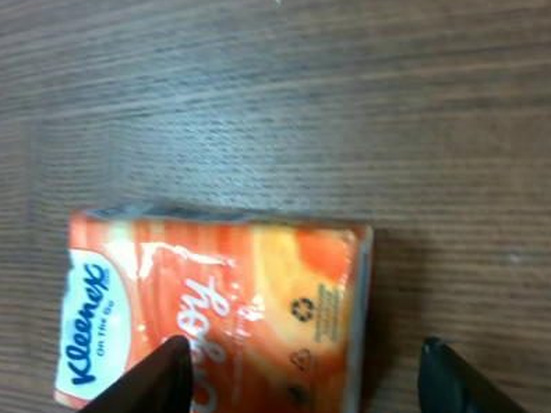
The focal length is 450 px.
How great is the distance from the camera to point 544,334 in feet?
0.32

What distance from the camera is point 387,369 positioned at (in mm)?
111

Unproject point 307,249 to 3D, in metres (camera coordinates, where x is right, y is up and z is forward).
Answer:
(0.007, -0.008, 0.090)

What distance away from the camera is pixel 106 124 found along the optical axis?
0.15 m

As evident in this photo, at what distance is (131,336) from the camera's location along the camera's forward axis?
0.10m

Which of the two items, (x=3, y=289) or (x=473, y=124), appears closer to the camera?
(x=473, y=124)

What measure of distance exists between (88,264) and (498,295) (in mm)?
96

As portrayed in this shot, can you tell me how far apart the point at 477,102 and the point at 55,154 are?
132 millimetres

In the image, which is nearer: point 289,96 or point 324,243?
point 324,243

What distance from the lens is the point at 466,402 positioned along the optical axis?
66 millimetres

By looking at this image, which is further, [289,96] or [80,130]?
[80,130]

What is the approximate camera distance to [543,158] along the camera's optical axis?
96 millimetres

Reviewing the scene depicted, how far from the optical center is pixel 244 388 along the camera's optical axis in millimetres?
93

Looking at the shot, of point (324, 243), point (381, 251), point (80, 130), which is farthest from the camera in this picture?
point (80, 130)

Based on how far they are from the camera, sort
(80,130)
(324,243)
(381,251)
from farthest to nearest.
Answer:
(80,130) → (381,251) → (324,243)

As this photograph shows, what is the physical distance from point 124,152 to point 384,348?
0.313 feet

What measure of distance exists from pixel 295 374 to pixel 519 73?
0.268 feet

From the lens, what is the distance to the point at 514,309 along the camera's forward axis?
9.9 cm

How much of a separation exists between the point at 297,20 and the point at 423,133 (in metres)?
0.05

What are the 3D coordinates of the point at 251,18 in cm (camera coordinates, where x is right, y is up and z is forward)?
(-0.6, 5.2, 12.5)

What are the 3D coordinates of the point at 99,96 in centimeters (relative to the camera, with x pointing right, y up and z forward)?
(-5.6, 3.5, 14.7)

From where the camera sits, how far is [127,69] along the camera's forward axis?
143mm

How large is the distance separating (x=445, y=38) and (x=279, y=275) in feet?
0.22
